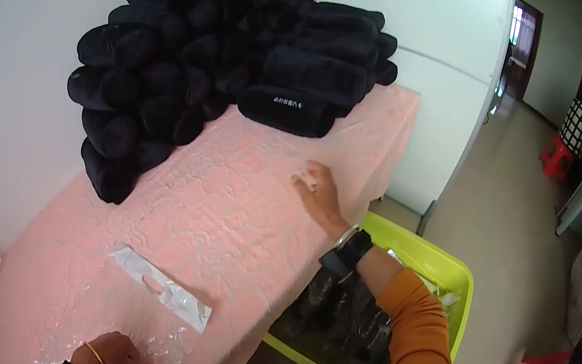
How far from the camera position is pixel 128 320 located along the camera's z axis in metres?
0.343

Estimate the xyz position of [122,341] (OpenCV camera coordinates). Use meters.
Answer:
(-0.271, 0.254, 0.274)

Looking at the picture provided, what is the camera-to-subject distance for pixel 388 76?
0.901m

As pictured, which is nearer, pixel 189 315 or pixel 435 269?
pixel 189 315

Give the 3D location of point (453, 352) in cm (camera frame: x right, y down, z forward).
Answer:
(52.3, 49.0, 50.9)

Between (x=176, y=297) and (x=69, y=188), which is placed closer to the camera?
(x=176, y=297)

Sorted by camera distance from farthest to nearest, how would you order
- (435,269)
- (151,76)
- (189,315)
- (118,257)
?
(435,269) > (151,76) > (118,257) > (189,315)

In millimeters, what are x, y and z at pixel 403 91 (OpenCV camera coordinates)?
(475, -386, 927)

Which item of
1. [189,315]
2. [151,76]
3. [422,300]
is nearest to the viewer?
[422,300]

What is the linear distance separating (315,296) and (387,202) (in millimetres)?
876

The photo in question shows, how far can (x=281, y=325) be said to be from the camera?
0.855 meters

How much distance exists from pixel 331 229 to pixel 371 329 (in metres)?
0.519

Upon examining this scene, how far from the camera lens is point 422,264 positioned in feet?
2.796

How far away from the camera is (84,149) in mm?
583

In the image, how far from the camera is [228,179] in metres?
0.598

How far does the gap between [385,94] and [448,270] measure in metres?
0.705

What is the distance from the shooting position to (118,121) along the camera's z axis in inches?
18.89

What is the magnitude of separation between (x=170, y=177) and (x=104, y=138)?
0.696 feet

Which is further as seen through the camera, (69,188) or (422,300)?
(69,188)

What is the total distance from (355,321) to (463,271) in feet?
1.434

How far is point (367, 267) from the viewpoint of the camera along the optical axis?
1.196ft

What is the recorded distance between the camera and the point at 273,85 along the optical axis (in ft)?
2.331

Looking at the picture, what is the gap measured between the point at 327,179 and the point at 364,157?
24.3 cm
